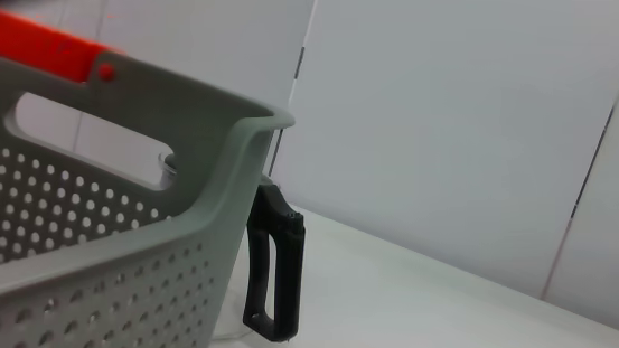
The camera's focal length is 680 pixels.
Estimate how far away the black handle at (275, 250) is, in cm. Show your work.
Real span ≈ 10.8 cm
Edge pixels: (271, 340), (278, 188)
Span in the image = √((278 - 271)² + (340 - 188)²) = 152 px
Distance from the camera = focal length × real span / span in the image = 680 × 10.8 / 152 = 48.3 cm
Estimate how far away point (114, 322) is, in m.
0.227
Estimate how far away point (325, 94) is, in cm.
91.5
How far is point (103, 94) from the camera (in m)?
0.370
